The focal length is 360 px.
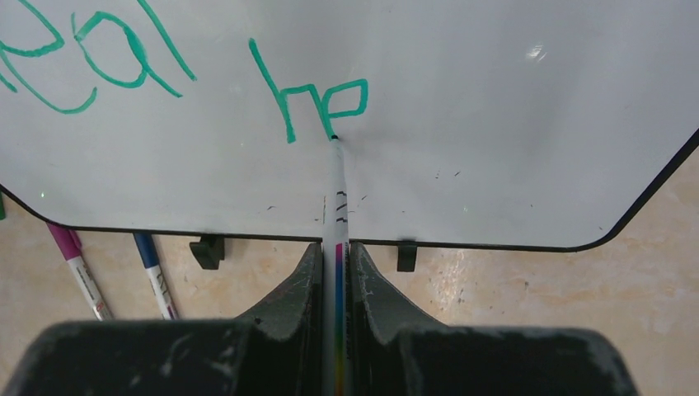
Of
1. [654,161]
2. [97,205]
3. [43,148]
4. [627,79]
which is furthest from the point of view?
[97,205]

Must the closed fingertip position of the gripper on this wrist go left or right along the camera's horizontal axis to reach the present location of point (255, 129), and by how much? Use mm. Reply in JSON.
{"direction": "left", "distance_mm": 45}

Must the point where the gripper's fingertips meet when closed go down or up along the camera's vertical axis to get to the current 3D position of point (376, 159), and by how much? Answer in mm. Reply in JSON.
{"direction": "up", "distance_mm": 43}

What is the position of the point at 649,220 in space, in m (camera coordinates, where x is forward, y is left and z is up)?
(0.262, -0.222, -0.015)

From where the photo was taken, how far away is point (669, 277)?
0.868 ft

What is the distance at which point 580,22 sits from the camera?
5.10 inches

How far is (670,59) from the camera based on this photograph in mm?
136

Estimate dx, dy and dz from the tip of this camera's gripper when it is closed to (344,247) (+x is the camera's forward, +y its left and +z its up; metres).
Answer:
(-0.020, -0.002, 0.003)

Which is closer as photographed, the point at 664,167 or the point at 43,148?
the point at 664,167

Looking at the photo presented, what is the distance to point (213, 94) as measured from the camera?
17.0cm

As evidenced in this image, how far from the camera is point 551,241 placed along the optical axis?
23.3 centimetres

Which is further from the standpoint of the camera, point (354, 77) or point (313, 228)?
point (313, 228)

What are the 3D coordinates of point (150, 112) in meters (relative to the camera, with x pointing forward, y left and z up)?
(0.182, 0.103, 0.045)

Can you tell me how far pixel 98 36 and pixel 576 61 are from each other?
0.654 feet

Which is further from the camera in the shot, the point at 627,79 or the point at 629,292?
the point at 629,292

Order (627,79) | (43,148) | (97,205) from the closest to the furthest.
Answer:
(627,79) → (43,148) → (97,205)

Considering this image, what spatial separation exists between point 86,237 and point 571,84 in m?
0.37

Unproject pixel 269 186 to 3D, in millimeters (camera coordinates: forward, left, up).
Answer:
(220, 50, 9)

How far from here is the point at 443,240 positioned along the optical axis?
246 millimetres

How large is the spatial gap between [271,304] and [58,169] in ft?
0.74

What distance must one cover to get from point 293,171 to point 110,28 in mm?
106

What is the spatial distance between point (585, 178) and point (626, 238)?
0.390 feet

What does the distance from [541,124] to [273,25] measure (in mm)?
128

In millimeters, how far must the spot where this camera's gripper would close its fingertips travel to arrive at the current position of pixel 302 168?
72

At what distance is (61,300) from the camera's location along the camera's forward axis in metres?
0.32

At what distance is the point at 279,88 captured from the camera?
6.48 inches

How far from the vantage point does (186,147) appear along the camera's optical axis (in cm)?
20.0
